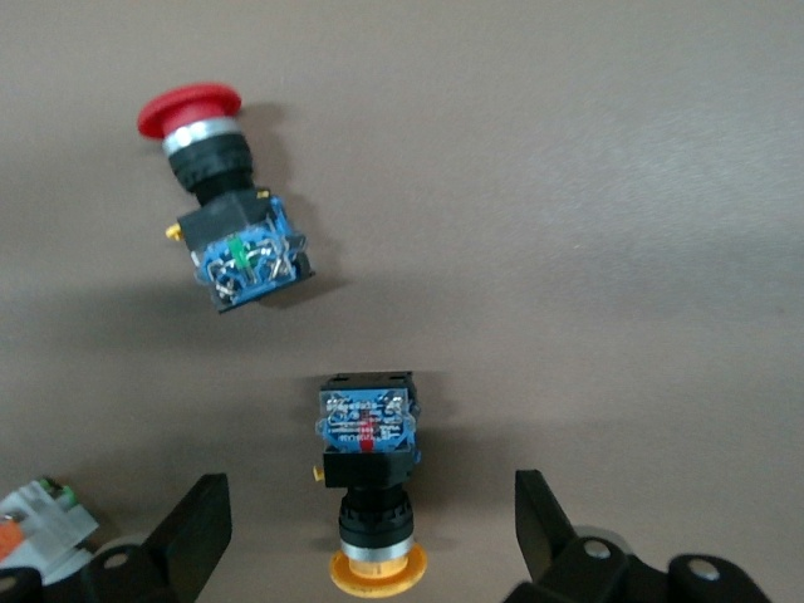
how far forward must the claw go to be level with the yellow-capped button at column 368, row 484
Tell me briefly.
1.6 cm.
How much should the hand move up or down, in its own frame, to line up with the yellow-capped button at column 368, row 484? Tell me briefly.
Offset is 1.0 cm down.
